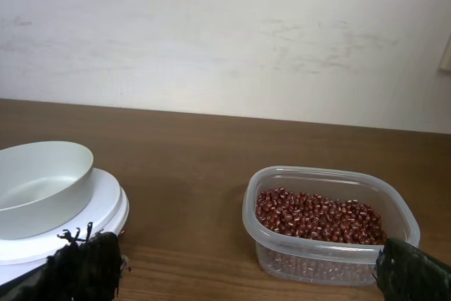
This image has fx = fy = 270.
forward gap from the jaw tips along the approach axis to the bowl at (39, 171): 20.3 cm.
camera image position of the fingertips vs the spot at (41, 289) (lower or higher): Higher.
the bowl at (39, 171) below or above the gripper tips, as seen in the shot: Above.
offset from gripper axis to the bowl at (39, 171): Left 25.3 cm; down 8.4 cm.
